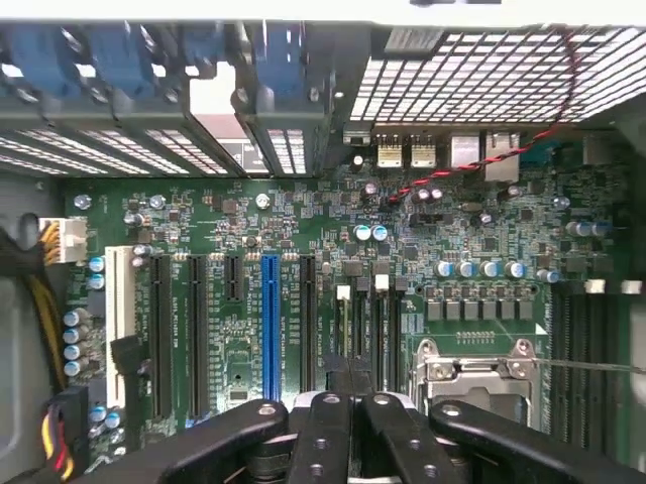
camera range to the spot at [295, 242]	0.223 m
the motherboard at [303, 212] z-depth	0.223 m
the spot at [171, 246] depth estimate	0.222 m
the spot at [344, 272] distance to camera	0.219 m
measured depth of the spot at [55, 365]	0.215 m
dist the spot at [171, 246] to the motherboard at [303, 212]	0.076 m
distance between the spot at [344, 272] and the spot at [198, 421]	0.114 m
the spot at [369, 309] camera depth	0.223 m
